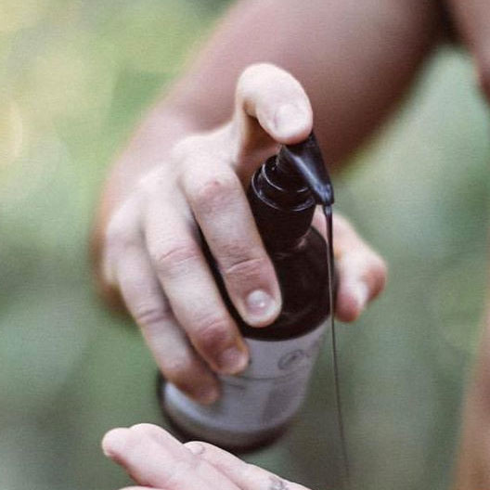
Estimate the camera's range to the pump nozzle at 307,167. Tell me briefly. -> Depth: 51.5 centimeters.
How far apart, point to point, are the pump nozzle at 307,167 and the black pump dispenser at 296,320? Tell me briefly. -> About 8.8 centimeters apart.
